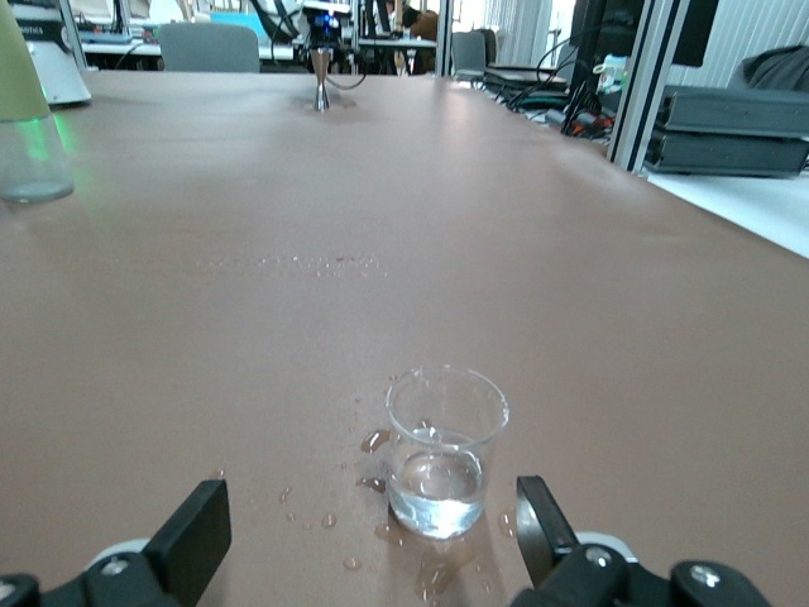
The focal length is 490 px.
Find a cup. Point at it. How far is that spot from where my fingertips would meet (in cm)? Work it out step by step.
Where the fingertips would meet: pixel (375, 483), depth ≈ 16.4 cm
Cup: pixel (453, 445), depth ≈ 23.2 cm
Ahead = object depth - fingertip depth = 23.2 - 16.4 = 6.8 cm
Right of the fingertips ≈ 3.3 cm
Down from the fingertips ≈ 0.7 cm
Total distance = √(ahead² + right² + down²) = √(6.8² + 3.3² + 0.7²) = 7.6 cm
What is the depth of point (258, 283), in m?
0.398
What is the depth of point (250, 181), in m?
0.624
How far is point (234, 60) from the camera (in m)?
2.325
